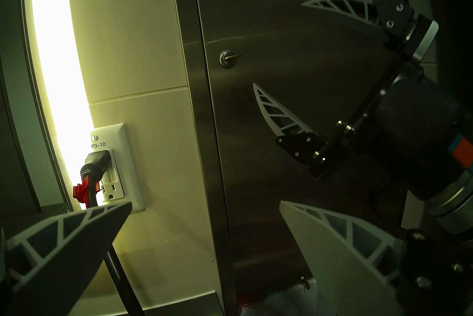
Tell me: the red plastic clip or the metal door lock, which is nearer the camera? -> the red plastic clip
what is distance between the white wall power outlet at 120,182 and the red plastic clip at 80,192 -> 3.1 inches
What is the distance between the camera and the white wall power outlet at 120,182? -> 10.9 inches
